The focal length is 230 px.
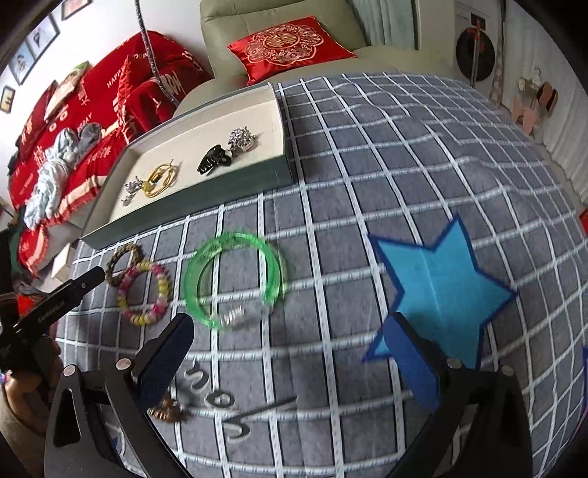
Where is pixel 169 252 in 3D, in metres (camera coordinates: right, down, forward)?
(-0.113, 0.002, 0.197)

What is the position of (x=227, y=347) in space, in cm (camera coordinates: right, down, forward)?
(-4.2, 6.7, 14.4)

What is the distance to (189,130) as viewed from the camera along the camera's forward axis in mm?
317

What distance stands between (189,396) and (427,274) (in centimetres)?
19.2

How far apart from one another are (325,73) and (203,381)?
0.77m

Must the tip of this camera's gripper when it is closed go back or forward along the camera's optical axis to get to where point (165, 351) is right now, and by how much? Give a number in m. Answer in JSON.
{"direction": "back", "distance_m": 0.053}

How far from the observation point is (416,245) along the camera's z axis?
5.77 inches

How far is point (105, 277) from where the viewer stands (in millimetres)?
207

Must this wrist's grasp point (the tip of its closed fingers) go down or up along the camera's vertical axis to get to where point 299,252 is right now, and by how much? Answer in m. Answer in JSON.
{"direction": "up", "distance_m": 0.036}

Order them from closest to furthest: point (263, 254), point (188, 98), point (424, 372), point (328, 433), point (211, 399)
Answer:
point (424, 372)
point (328, 433)
point (211, 399)
point (263, 254)
point (188, 98)

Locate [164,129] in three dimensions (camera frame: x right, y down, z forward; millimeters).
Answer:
(-214, -210, 308)

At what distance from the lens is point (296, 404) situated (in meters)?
0.12

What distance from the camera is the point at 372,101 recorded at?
24.9 centimetres

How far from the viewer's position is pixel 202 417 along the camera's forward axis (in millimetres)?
121

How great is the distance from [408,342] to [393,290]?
62 millimetres

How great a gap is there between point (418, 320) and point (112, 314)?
0.28 meters

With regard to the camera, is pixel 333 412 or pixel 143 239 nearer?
pixel 333 412

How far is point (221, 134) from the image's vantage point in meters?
0.28

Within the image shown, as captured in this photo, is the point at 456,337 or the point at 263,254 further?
the point at 263,254

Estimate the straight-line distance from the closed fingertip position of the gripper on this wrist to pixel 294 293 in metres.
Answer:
0.02

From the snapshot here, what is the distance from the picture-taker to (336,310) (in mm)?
140

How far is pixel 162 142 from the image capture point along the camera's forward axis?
326mm

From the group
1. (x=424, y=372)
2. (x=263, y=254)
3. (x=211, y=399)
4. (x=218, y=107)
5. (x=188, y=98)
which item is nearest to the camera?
(x=424, y=372)

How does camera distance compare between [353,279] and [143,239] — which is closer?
[353,279]

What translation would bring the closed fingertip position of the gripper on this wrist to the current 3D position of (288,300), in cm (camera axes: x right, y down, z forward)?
(-0.1, -0.3, 2.1)

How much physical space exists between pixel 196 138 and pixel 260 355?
0.31 meters

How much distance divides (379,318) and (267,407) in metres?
0.09
